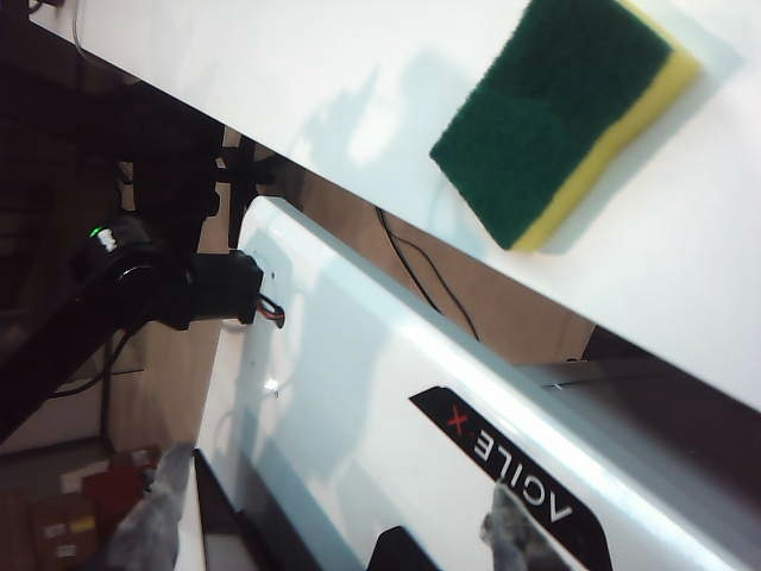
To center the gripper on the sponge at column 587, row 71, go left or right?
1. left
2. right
2

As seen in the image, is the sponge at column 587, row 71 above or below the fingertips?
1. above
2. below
1

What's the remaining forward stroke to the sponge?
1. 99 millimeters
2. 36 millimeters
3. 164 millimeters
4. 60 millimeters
3

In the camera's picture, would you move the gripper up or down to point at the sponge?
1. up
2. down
1

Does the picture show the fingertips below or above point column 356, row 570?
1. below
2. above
2

